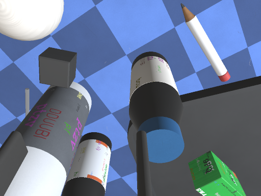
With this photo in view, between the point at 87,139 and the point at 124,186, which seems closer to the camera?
the point at 87,139

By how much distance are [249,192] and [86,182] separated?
0.292 metres

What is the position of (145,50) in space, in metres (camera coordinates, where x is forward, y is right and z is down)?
(0.225, 0.016, -0.053)

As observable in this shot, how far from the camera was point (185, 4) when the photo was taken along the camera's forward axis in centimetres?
20.0

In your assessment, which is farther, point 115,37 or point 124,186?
point 124,186

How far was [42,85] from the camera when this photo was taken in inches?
9.92

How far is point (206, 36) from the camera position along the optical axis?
0.675ft

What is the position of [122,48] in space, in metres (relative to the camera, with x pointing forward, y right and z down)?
(0.224, -0.009, -0.055)

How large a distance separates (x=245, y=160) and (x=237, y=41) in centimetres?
19.0

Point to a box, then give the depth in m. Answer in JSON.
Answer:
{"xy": [214, 177], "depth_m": 0.265}

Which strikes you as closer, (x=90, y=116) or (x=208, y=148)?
(x=90, y=116)

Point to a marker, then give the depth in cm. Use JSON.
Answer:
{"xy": [205, 44], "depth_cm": 20.8}

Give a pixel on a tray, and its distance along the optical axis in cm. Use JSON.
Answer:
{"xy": [216, 134], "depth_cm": 28.2}

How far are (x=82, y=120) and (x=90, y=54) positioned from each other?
7.5cm

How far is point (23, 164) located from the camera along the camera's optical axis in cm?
13.9

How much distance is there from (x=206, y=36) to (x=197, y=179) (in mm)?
192

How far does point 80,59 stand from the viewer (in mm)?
232

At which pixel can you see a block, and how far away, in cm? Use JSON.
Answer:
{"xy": [57, 67], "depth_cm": 20.5}

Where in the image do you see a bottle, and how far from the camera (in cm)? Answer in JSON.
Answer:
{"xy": [156, 106], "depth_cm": 14.1}

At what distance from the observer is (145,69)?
18.5 cm

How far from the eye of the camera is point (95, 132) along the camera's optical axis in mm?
289

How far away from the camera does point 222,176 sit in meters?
0.259
